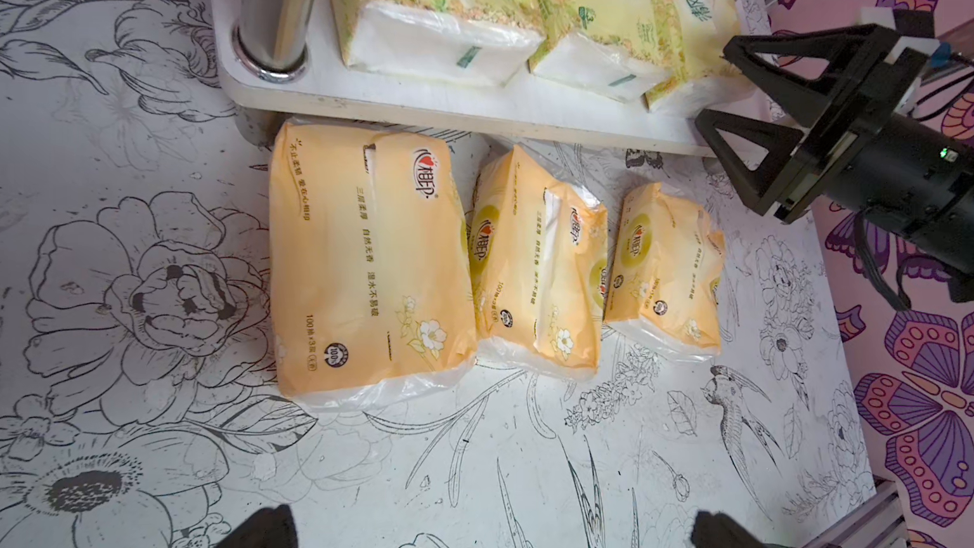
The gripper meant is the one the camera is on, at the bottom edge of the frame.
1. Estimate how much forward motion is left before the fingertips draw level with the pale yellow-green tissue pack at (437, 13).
~6.1 inches.
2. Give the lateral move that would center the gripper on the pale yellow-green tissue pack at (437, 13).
Left: 1.0 inches.
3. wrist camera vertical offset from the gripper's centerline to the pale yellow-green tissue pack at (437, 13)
Up: 4.2 inches.
